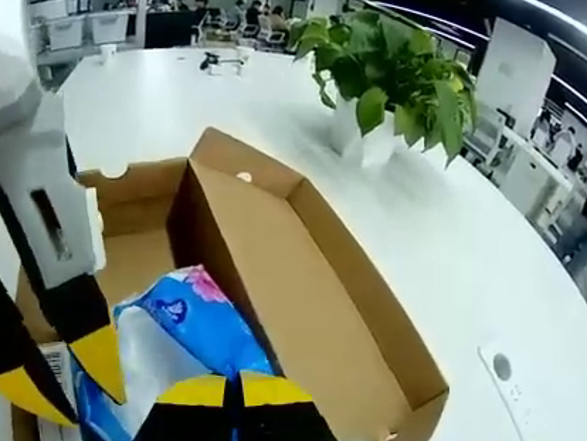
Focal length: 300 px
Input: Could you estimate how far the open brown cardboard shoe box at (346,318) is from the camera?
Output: 26.1 centimeters.
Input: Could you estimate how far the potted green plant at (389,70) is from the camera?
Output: 42.2 centimeters.
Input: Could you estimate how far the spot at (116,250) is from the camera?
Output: 27.5 centimeters.
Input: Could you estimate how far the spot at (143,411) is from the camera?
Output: 10.5 centimeters.
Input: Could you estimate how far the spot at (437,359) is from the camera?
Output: 28.1 centimeters.
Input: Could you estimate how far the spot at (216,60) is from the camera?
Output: 101.8 centimeters.
